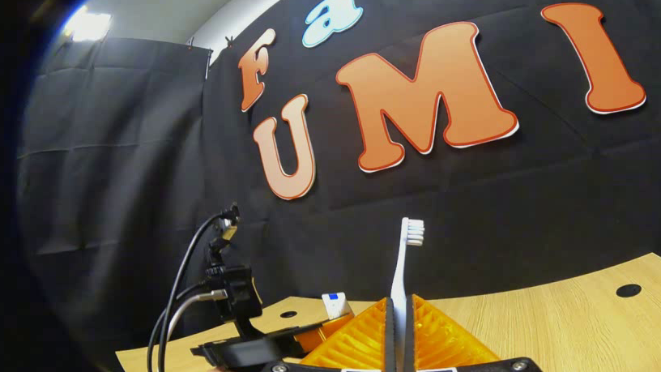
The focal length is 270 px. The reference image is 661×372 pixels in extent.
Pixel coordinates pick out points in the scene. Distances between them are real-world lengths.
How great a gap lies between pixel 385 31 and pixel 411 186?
0.425 meters

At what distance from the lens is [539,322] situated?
258 mm

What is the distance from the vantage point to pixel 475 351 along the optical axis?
0.069m

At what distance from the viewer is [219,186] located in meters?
1.003

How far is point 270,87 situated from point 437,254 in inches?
30.10

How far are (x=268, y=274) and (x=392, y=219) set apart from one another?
606 mm

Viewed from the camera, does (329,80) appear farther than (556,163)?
Yes

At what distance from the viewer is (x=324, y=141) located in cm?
67.0

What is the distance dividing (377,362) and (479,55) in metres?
0.542

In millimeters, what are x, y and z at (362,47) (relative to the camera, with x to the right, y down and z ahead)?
(57, -387, 557)

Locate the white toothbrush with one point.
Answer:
(399, 284)

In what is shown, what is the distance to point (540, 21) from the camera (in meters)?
0.276

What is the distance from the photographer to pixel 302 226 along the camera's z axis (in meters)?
0.767

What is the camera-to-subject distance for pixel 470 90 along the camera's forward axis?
0.407m

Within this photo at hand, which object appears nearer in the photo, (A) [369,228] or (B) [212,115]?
(A) [369,228]

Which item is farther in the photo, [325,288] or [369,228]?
[325,288]

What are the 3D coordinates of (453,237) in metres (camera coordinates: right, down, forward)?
(0.248, 0.122, 0.483)

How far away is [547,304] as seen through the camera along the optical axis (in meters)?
0.295
